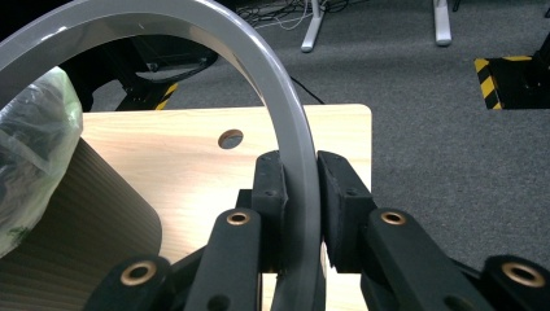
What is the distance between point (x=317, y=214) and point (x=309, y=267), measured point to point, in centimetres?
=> 1.6 centimeters.
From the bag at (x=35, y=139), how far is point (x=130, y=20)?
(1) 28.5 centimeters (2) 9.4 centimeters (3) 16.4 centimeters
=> (3) 16.4 centimeters
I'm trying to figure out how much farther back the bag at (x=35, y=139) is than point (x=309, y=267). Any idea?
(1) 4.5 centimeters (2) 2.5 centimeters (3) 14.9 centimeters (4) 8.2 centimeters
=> (3) 14.9 centimeters
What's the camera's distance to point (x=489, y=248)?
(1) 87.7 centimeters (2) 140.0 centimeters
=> (1) 87.7 centimeters
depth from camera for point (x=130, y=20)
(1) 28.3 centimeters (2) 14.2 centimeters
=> (2) 14.2 centimeters
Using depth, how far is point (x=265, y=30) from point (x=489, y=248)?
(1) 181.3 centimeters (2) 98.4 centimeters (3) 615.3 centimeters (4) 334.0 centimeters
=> (1) 181.3 centimeters
